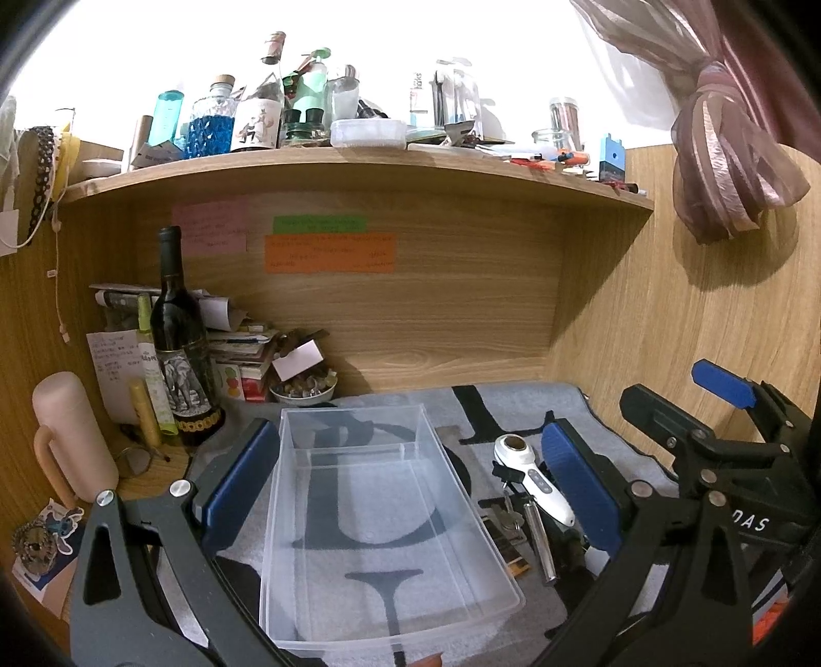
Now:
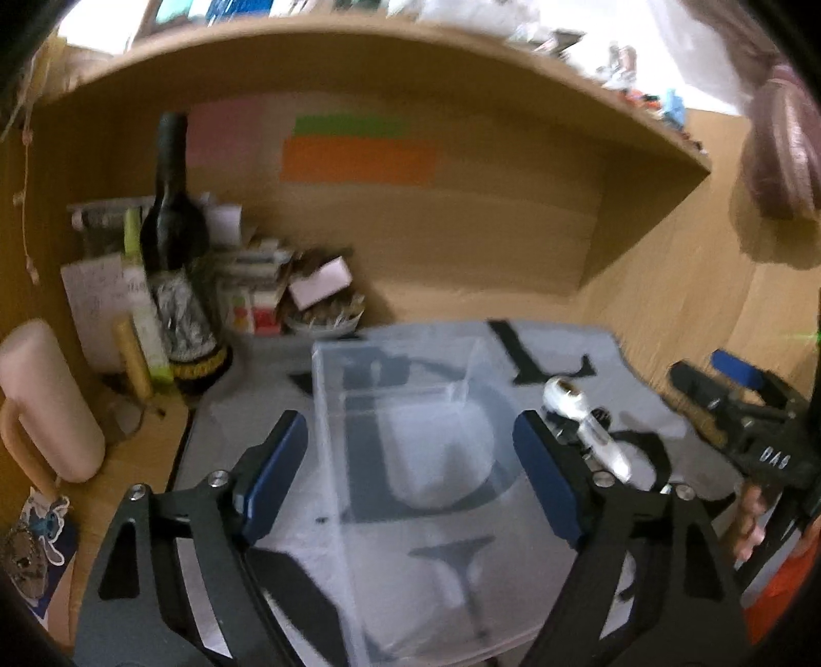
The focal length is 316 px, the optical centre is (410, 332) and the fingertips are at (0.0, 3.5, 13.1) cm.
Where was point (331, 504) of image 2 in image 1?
[289, 534]
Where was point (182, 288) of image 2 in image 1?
[182, 362]
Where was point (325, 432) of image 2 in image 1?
[288, 480]
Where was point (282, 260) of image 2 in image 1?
[264, 341]
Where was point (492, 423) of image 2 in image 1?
[440, 476]
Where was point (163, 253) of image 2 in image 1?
[168, 334]
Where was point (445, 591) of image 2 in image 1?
[371, 608]
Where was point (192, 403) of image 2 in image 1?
[191, 452]
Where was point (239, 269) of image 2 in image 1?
[229, 348]
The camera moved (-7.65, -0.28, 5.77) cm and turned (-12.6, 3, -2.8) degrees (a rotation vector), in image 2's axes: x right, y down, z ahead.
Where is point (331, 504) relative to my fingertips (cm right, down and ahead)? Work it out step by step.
Same point in image 1: (289, 534)
Lens distortion: too large to triangulate
Depth ≈ 15.8 cm
Right of the camera ≈ -4.6 cm
Down from the camera ≈ 9.9 cm
From the fingertips = (right, down, depth) − fingertips = (-4.6, 9.9, 15.8) − (0.0, 3.5, 13.1) = (-4.6, 6.4, 2.7) cm
Between the fingers? no
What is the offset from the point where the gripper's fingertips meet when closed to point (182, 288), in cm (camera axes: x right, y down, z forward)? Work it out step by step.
Same point in image 1: (182, 362)
Lens distortion: too large to triangulate
Depth ≈ 21.4 cm
Right of the camera ≈ -19.3 cm
Down from the camera ≈ -3.7 cm
From the fingertips = (right, down, depth) − fingertips = (-19.3, -3.7, 21.4) − (0.0, 3.5, 13.1) = (-19.3, -7.2, 8.3) cm
Between the fingers? no
